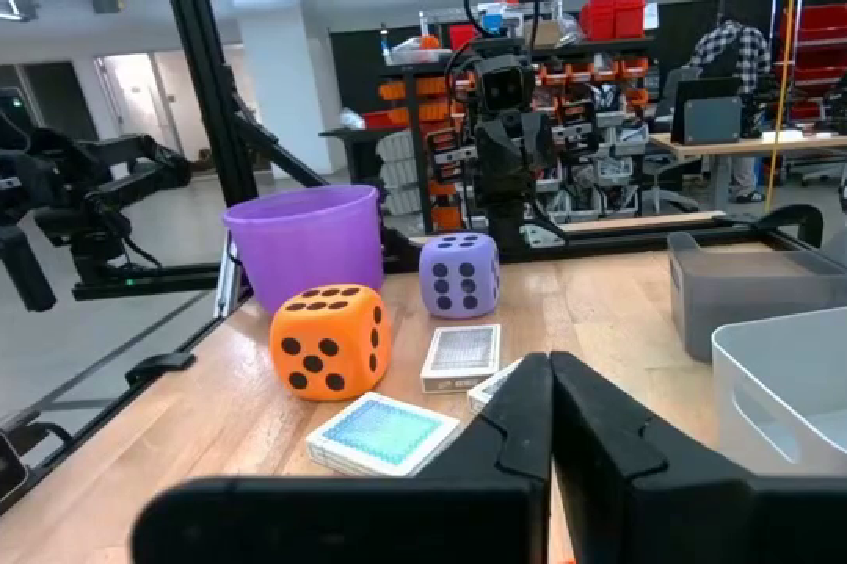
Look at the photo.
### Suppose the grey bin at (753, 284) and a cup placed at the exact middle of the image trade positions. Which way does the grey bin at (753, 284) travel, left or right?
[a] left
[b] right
[a]

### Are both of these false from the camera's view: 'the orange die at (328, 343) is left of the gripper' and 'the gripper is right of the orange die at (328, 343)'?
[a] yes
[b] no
[b]

